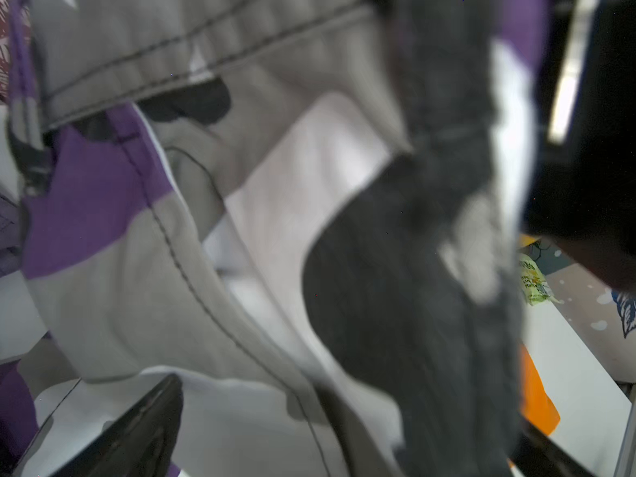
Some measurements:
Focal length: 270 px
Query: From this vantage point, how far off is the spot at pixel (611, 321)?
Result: 51.1 centimetres
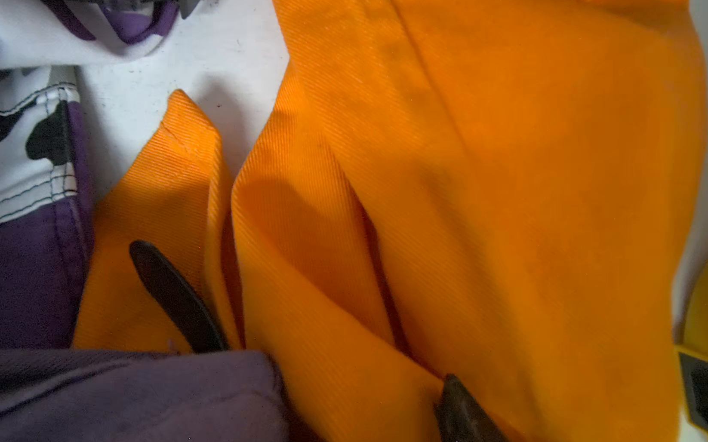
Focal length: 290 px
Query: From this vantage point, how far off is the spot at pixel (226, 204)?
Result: 12.0 centimetres
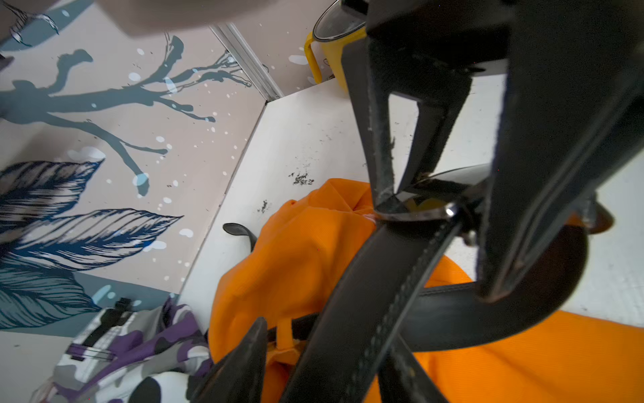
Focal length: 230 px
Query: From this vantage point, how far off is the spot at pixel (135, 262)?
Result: 42.5 centimetres
